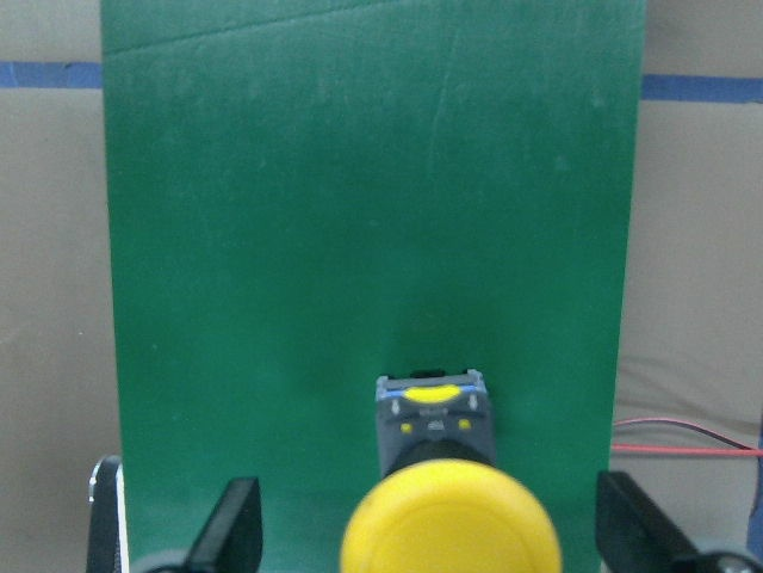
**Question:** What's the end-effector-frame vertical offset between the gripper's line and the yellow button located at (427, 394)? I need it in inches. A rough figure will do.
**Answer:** up by 1 inch

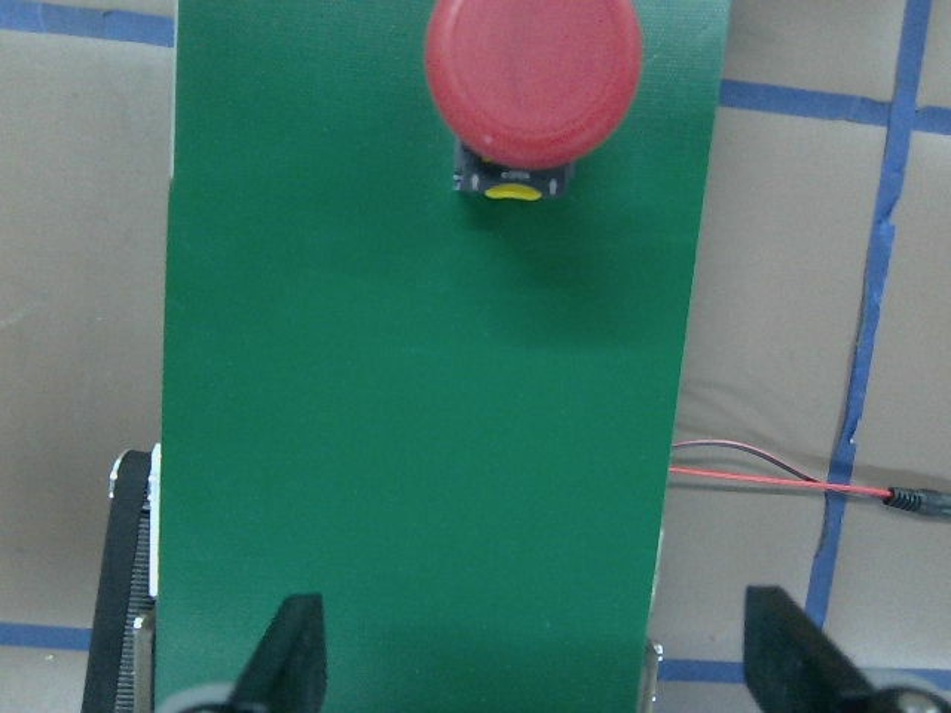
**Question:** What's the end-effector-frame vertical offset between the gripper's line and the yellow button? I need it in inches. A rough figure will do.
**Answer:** up by 4 inches

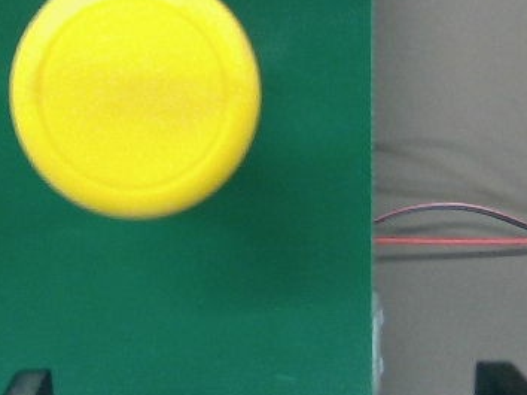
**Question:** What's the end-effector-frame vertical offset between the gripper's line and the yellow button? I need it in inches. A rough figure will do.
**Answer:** up by 3 inches

